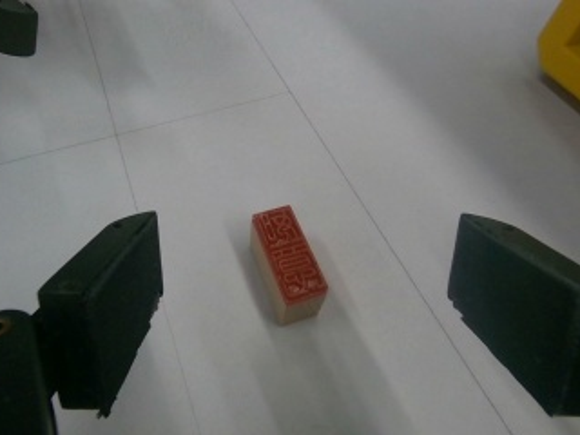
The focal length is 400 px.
**From the viewpoint of this shot, is the small stamp block @ (x=290, y=265) under 50 mm away?**
No.

**From the viewpoint of this shot, is the surface at (x=252, y=365) under 200 mm away?**
Yes.

**From the viewpoint of this shot, is the surface at (x=82, y=312) under 100 mm away?**
Yes.

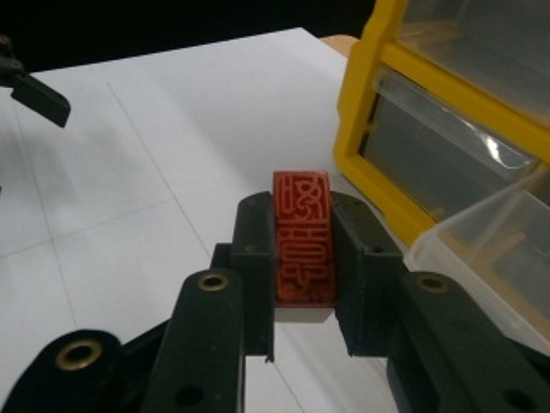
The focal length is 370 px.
**From the viewpoint of this shot, is the red carved stamp block @ (x=303, y=238) under 200 mm away?**
Yes.

**From the viewpoint of this shot, is the surface at (x=18, y=109) under 200 mm away?**
No.

**From the viewpoint of this shot, is the surface at (x=370, y=348) under 30 mm away?**
No.

